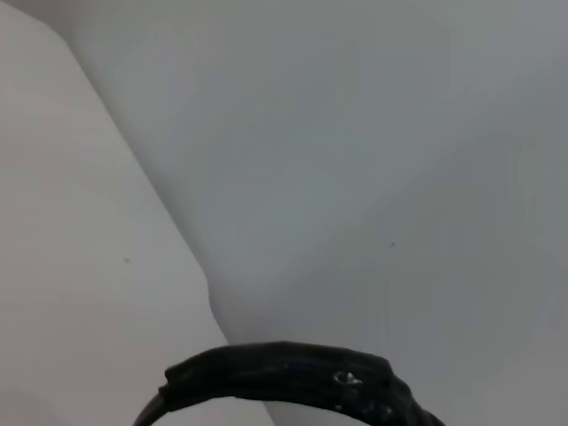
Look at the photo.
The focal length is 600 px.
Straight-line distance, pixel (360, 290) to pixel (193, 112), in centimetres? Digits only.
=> 28.2
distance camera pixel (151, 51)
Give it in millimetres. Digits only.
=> 713
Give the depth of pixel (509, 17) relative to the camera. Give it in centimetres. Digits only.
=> 48.1
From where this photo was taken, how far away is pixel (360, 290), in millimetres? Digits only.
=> 503
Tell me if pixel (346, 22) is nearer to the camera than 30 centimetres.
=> no
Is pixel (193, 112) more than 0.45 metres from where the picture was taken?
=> yes
